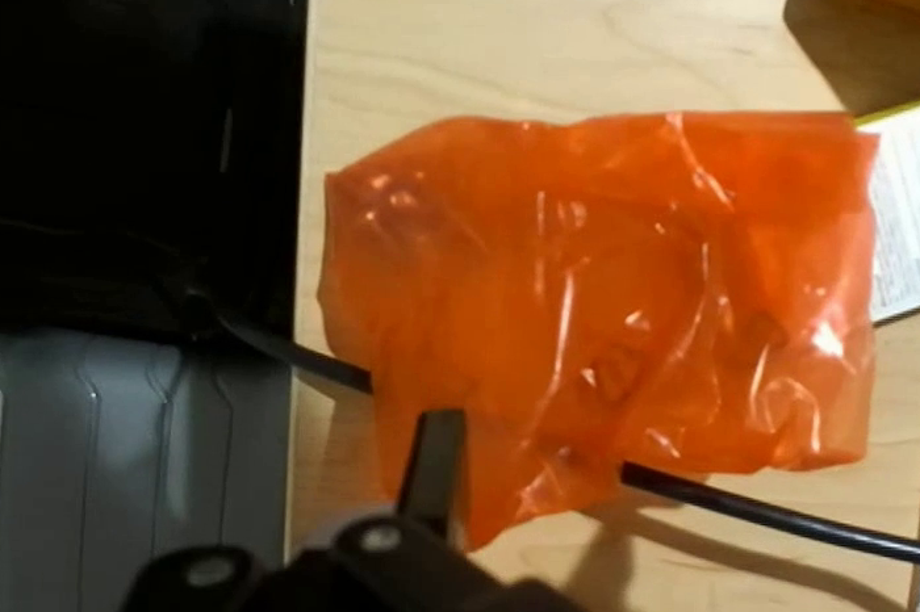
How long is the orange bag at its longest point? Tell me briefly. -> 14.8 cm.
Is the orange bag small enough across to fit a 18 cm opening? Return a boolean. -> True
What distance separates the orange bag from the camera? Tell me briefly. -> I'd estimate 23.2 cm.
